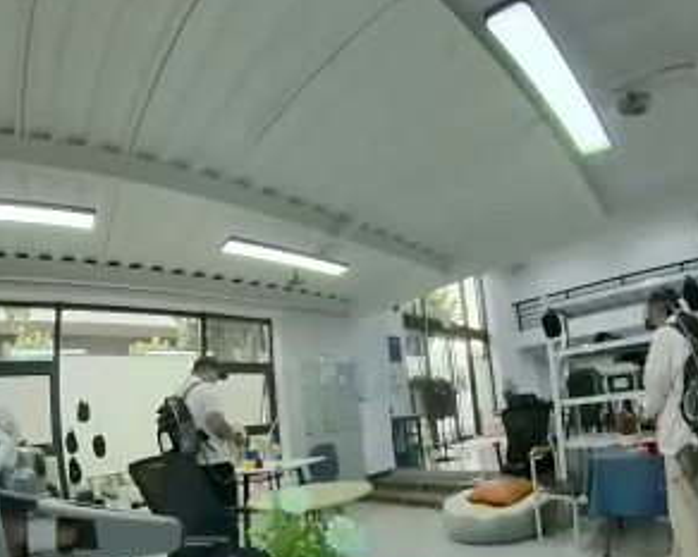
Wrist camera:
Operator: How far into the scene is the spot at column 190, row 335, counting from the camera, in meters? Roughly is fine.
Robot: Around 4.46 meters.
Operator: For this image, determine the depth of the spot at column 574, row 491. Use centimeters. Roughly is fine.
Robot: Around 175 centimeters.
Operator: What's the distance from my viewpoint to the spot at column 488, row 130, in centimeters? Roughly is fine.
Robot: Around 241 centimeters.
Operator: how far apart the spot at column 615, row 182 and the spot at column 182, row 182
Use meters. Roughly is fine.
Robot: Around 3.45 meters.
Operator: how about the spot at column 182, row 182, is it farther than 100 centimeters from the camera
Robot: Yep.
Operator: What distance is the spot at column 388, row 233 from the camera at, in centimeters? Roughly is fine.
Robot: Around 379 centimeters.
